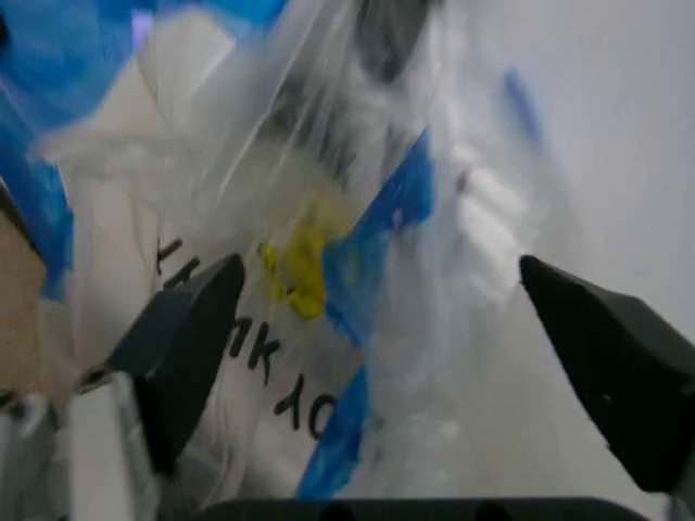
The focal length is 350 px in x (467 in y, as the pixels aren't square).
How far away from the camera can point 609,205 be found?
0.859 ft

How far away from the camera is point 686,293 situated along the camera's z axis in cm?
25.2

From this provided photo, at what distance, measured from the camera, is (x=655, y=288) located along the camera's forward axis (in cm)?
25.9

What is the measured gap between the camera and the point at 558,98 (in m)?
0.263

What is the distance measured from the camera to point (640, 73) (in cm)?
23.9

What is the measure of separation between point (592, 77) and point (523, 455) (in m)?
0.249

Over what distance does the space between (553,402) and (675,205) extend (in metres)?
0.146

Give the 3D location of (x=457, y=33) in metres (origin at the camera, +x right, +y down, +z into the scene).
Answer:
(0.084, -0.129, 0.259)

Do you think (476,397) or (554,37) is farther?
(476,397)

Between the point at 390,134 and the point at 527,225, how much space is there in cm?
11.6

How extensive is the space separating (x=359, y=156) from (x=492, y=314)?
14.7 cm

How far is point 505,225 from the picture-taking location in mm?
240

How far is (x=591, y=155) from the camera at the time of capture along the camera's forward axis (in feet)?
0.857

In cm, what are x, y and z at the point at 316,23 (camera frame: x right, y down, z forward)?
(-2.4, -15.5, 30.0)

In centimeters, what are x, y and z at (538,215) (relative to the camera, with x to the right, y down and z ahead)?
(13.2, -2.6, 23.9)

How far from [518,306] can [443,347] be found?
8.8 centimetres

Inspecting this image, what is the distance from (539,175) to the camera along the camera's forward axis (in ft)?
0.897

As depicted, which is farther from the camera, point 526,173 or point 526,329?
point 526,329

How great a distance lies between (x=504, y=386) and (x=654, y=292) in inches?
4.98

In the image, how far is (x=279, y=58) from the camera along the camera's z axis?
0.310m

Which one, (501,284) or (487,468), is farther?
(487,468)
